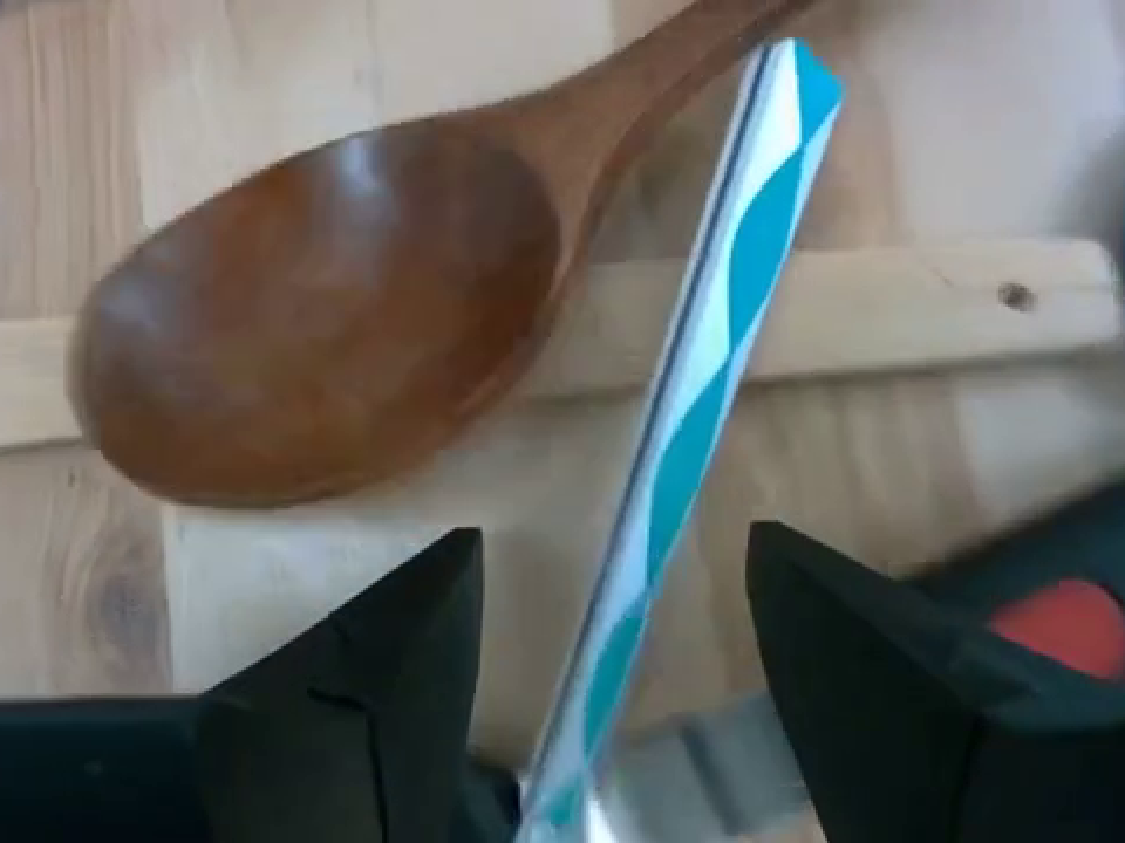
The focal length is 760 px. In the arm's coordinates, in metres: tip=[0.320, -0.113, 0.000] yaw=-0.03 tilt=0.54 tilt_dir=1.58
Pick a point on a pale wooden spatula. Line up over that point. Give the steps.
Pale wooden spatula: at (926, 305)
Where the gripper would land: (625, 560)
Offset right in the picture: about 0.050 m
Offset up in the picture: about 0.041 m
Picture right, in the arm's axes = (cos(yaw), sin(yaw)) = (cos(-0.03), sin(-0.03)) = (1.000, -0.030)
Picture up, in the arm's axes = (-sin(yaw), cos(yaw)) = (0.030, 1.000)
Move = offset right * picture right + offset up * picture up = 0.050 * (1.000, -0.030) + 0.041 * (0.030, 1.000) = (0.051, 0.040) m
New position = tip + move = (0.320, -0.113) + (0.051, 0.040) = (0.371, -0.073) m
Distance to move = sqrt(0.051^2 + 0.040^2) = 0.065 m
Lined up before the move (within 0.02 m)? 0.065 >= 0.02, so no
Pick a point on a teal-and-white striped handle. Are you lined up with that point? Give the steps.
Teal-and-white striped handle: at (704, 401)
Where the gripper would land: (625, 560)
Offset right in the picture: about 0.010 m
Offset up in the picture: about 0.021 m
Picture right, in the arm's axes = (cos(yaw), sin(yaw)) = (cos(-0.03), sin(-0.03)) = (1.000, -0.030)
Picture up, in the arm's axes = (-sin(yaw), cos(yaw)) = (0.030, 1.000)
Move = offset right * picture right + offset up * picture up = 0.010 * (1.000, -0.030) + 0.021 * (0.030, 1.000) = (0.011, 0.021) m
New position = tip + move = (0.320, -0.113) + (0.011, 0.021) = (0.331, -0.092) m
Distance to move = sqrt(0.011^2 + 0.021^2) = 0.024 m
Lined up (within 0.02 m)? 0.024 >= 0.02, so no
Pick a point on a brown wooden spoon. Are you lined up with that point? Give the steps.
Brown wooden spoon: at (319, 305)
Where the gripper would land: (625, 560)
Offset right in the picture: about -0.042 m
Offset up in the picture: about 0.034 m
Picture right, in the arm's axes = (cos(yaw), sin(yaw)) = (cos(-0.03), sin(-0.03)) = (1.000, -0.030)
Picture up, in the arm's axes = (-sin(yaw), cos(yaw)) = (0.030, 1.000)
Move = offset right * picture right + offset up * picture up = -0.042 * (1.000, -0.030) + 0.034 * (0.030, 1.000) = (-0.041, 0.035) m
New position = tip + move = (0.320, -0.113) + (-0.041, 0.035) = (0.279, -0.078) m
Distance to move = sqrt((-0.041)^2 + 0.035^2) = 0.054 m
Lined up (within 0.02 m)? 0.054 >= 0.02, so no
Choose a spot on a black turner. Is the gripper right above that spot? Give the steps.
Black turner: at (1114, 563)
Where the gripper would land: (625, 560)
Offset right in the picture: about 0.063 m
Offset up in the picture: about -0.001 m
Picture right, in the arm's axes = (cos(yaw), sin(yaw)) = (cos(-0.03), sin(-0.03)) = (1.000, -0.030)
Picture up, in the arm's axes = (-sin(yaw), cos(yaw)) = (0.030, 1.000)
Move = offset right * picture right + offset up * picture up = 0.063 * (1.000, -0.030) + (-0.001) * (0.030, 1.000) = (0.063, -0.003) m
New position = tip + move = (0.320, -0.113) + (0.063, -0.003) = (0.383, -0.116) m
Distance to move = sqrt(0.063^2 + (-0.003)^2) = 0.063 m
Lined up (within 0.02 m)? 0.063 >= 0.02, so no
